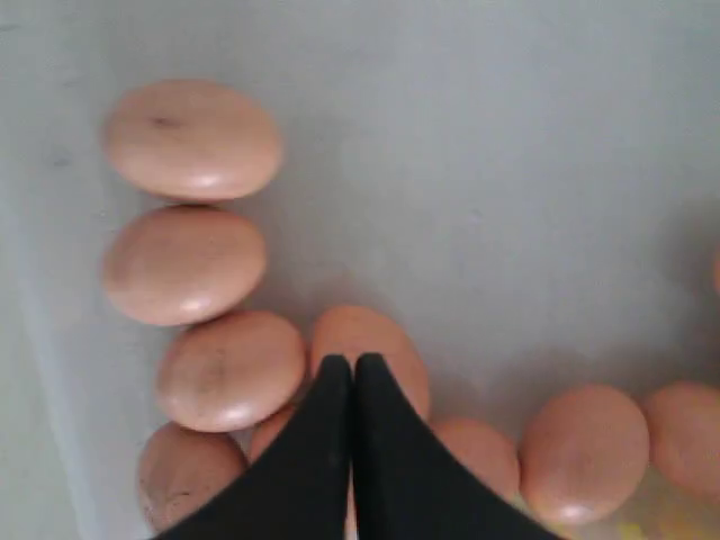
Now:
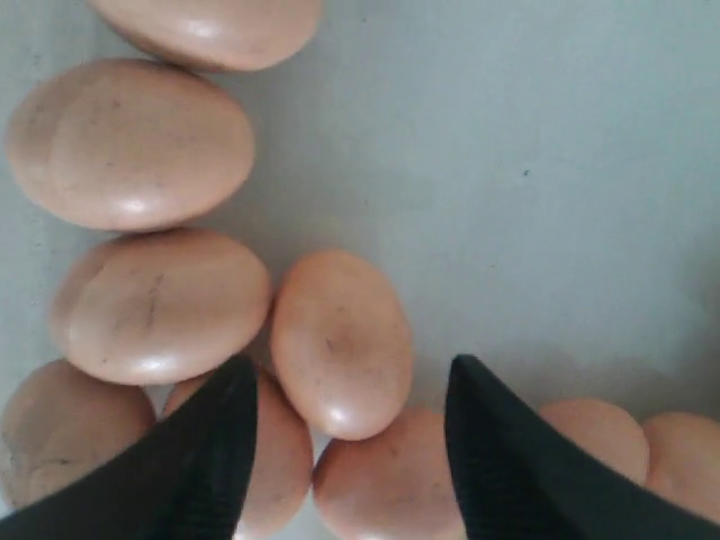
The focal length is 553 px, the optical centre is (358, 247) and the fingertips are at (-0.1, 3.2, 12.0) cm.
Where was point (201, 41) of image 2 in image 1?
[208, 187]
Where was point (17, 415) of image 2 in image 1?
[148, 466]
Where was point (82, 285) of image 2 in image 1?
[171, 366]
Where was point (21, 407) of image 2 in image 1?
[150, 459]
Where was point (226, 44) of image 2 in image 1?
[225, 185]
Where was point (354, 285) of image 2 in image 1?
[358, 328]
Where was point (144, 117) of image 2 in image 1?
[184, 244]
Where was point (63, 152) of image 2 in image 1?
[138, 279]
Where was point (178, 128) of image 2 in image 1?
[208, 246]
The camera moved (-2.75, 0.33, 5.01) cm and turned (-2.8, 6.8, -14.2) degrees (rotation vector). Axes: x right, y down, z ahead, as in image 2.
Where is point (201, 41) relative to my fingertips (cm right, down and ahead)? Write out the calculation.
Match in image 1: (208, 187)
Lens distortion: small
Corrected for the turn = (208, 187) rotated by (2.8, -6.8, 14.2) degrees = (158, 112)
Disparity in y = 112 - 41 = 71 px
Pixels from centre = 112 - 247 = -135 px
Depth = (focal length · move down - pixels from centre · move ahead) / disparity = (553 · 0.33 - (-135) · 5.01) / 71 = (182.49 - (-676.35)) / 71 = 858.84 / 71 = 12.1 cm
Right of the camera = (x - centre x) · depth / focal length = (201 - 358) · 12.1 / 553 = -3.4 cm
Down from the camera = (y - centre y) · depth / focal length = (41 - 247) · 12.1 / 553 = -4.5 cm
Offset = (right, down, depth) - fingertips = (-3.4, -4.5, 12.1) - (-0.1, 3.2, 12.0) = (-3.3, -7.7, 0.1) cm
Would closing now pinch that exact spot? no
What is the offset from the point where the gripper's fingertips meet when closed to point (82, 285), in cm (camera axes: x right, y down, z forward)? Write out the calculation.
Match in image 1: (171, 366)
Lens distortion: small
Corrected for the turn = (171, 366) rotated by (2.8, -6.8, 14.2) degrees = (75, 284)
Disparity in x = 75 - 82 = -7 px, too small to triangulate
Depth by eye ≈ 13.8 cm
Right of the camera = (x - centre x) · depth / focal length = (82 - 358) · 13.8 / 553 = -6.9 cm
Down from the camera = (y - centre y) · depth / focal length = (285 - 247) · 13.8 / 553 = 0.9 cm
Offset = (right, down, depth) - fingertips = (-6.9, 0.9, 13.8) - (-0.1, 3.2, 12.0) = (-6.8, -2.3, 1.8) cm
Would closing now pinch that exact spot? no
